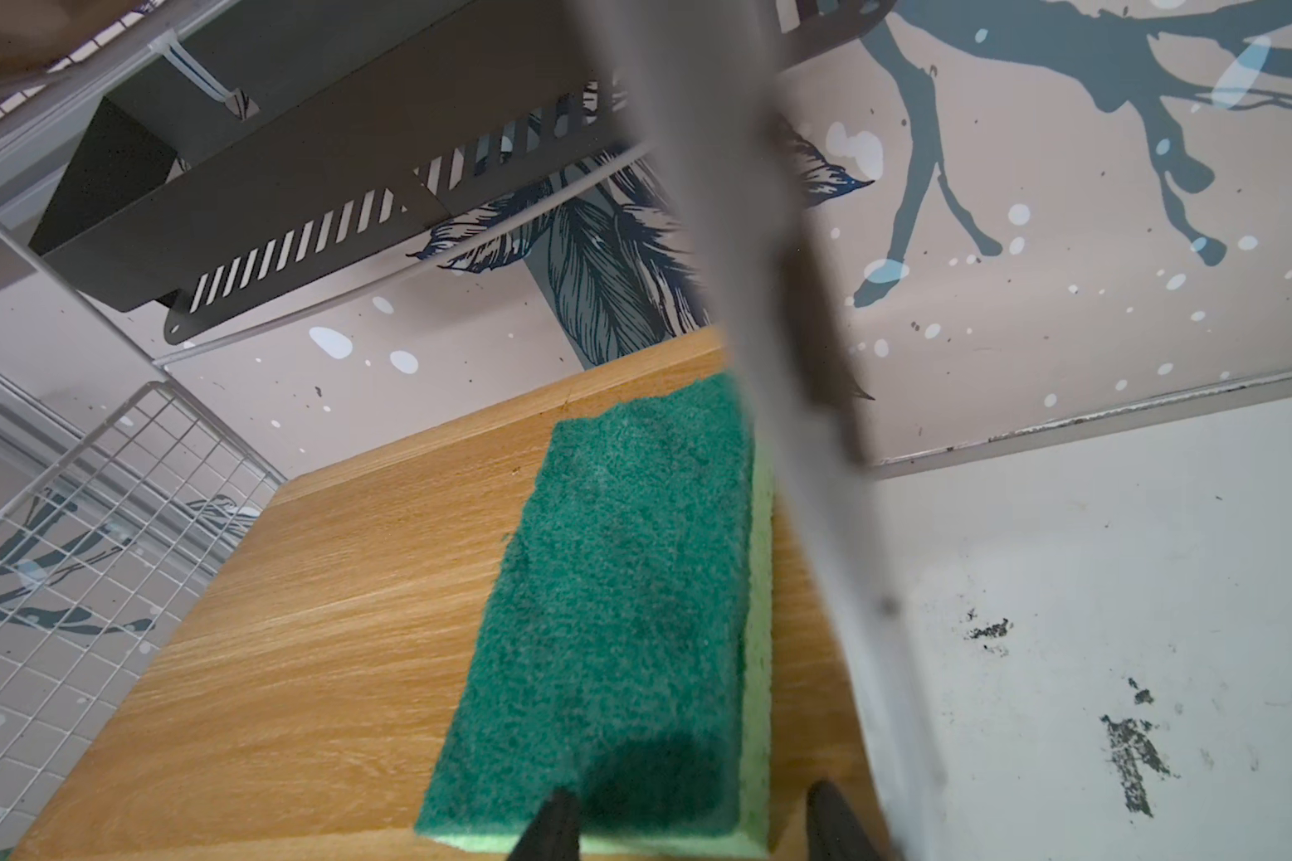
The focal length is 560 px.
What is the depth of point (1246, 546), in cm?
34.0
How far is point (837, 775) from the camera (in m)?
0.102
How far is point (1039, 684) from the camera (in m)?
0.334
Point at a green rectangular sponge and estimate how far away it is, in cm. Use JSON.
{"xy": [620, 675], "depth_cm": 11.2}
